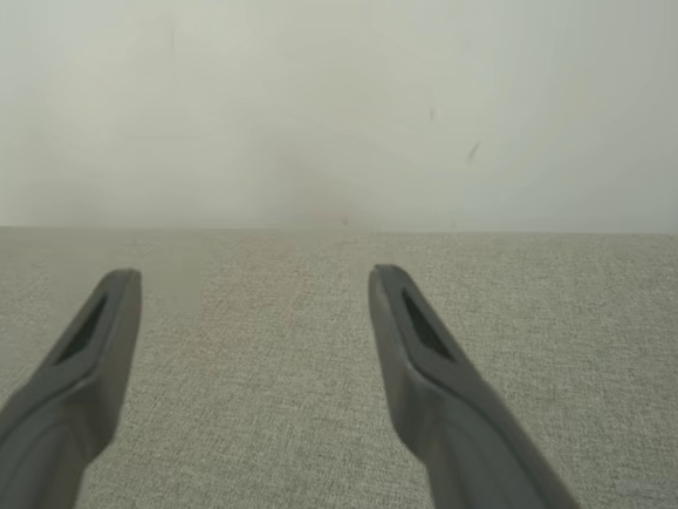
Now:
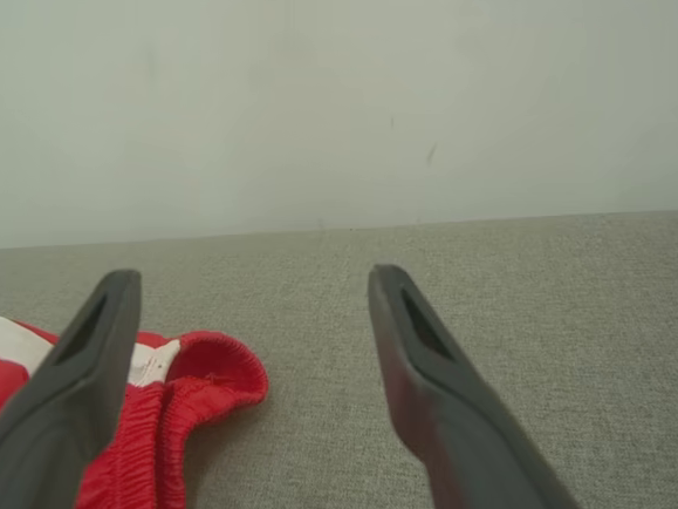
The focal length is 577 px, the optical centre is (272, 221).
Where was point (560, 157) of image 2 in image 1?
[619, 166]
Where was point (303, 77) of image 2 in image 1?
[336, 60]
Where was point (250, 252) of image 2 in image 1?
[263, 253]
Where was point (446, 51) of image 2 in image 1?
[499, 38]
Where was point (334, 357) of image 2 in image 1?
[350, 394]
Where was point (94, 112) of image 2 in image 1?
[109, 86]
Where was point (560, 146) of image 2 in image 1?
[620, 153]
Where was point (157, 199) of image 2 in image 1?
[171, 184]
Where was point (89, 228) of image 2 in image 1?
[99, 209]
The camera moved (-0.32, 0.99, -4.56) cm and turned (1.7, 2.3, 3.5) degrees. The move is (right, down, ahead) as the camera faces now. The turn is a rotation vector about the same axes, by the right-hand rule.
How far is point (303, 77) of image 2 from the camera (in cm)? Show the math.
Match in image 1: (336, 60)
Lens distortion: small
With the camera's turn undone = (336, 60) rotated by (-1.7, -2.3, -3.5) degrees = (303, 76)
Shift in y = 76 - 77 = -1 px, too small to triangulate
Depth ≈ 53.7 cm
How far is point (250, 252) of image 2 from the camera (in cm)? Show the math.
Match in image 1: (263, 253)
Lens distortion: small
With the camera's turn undone = (263, 253) rotated by (-1.7, -2.3, -3.5) degrees = (242, 271)
Shift in y = 271 - 252 = 19 px
Pixels from centre = 271 - 221 = 50 px
Depth = (focal length × move down - pixels from centre × move ahead) / shift = (577 × 0.99 - 50 × (-4.56)) / 19 = (571.23 - (-228)) / 19 = 799.23 / 19 = 42.1 cm
